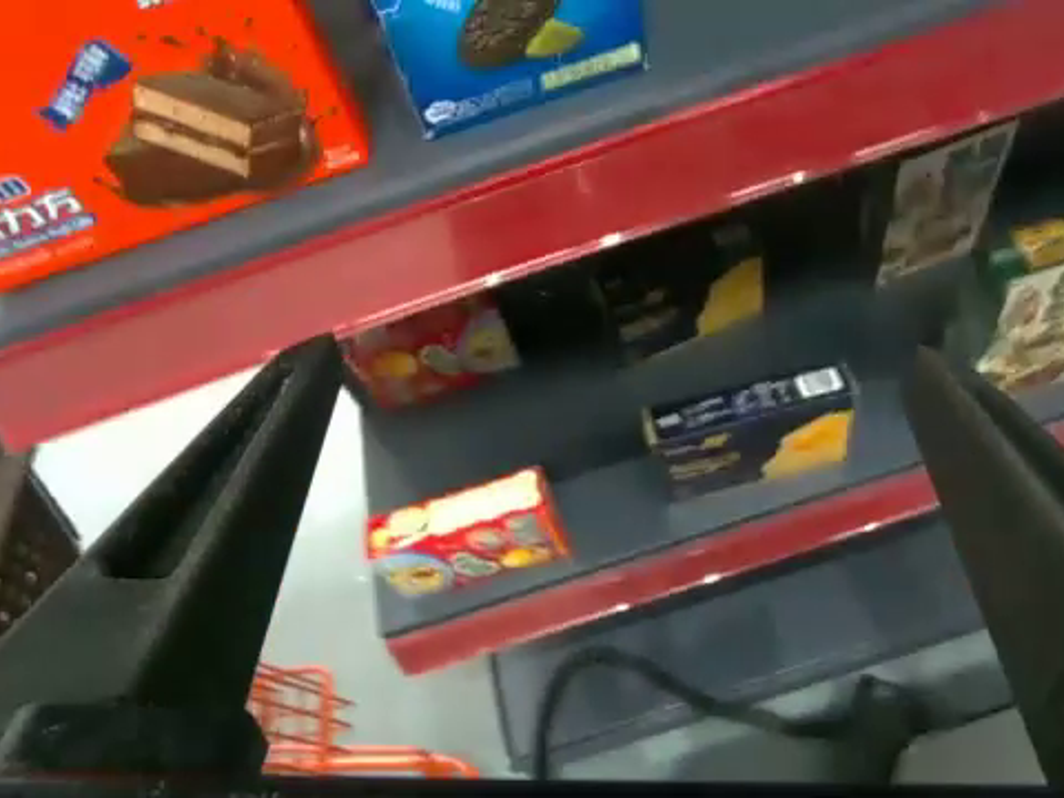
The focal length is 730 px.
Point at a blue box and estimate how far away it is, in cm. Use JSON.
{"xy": [555, 45], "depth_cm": 26.6}
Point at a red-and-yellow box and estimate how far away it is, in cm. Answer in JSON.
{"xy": [72, 125], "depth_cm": 24.8}
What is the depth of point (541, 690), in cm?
94.3
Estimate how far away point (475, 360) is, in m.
0.721
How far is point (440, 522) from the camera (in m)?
0.569
